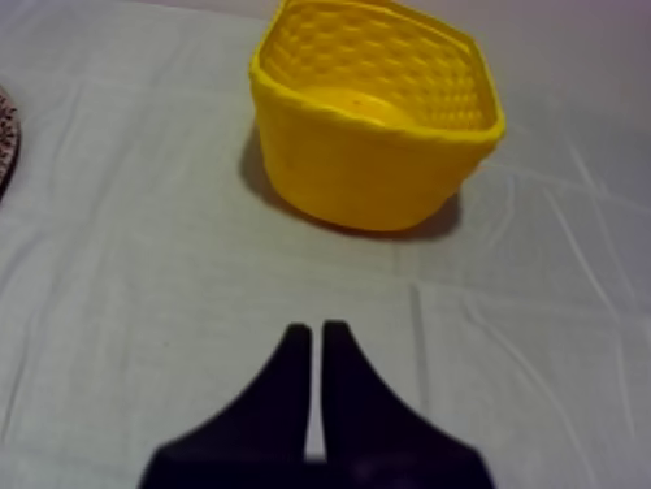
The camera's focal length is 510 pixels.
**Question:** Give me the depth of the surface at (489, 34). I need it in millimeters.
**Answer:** approximately 576 millimeters

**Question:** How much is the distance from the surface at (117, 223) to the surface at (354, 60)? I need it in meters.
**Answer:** approximately 0.272 meters

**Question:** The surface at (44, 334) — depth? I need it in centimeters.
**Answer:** approximately 25.7 centimeters

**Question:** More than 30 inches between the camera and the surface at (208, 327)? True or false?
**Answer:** false

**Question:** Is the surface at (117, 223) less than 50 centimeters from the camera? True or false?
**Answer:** true

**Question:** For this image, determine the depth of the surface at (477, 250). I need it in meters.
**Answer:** approximately 0.385 meters

